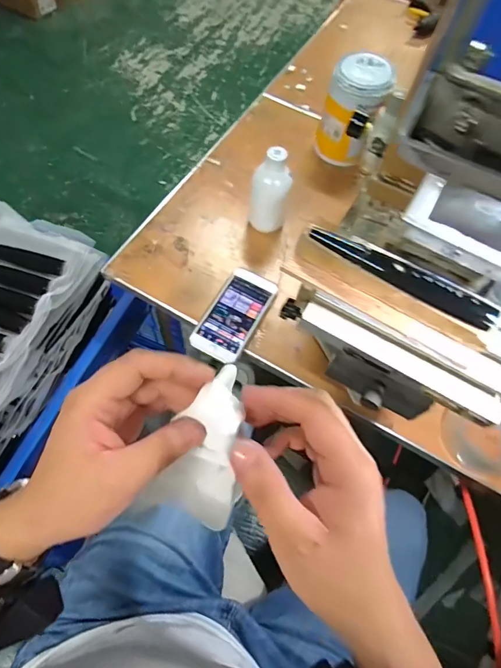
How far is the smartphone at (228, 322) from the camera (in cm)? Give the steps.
Edges: (259, 276), (208, 356)
Actual span parallel to the image plane ≈ 14.6 cm
Span in the image = √((259 − 208)² + (356 − 276)²) = 95 px
Focal length ≈ 410 px
Distance from the camera = focal length × actual span / span in the image = 410 × 14.6 / 95 = 63.0 cm
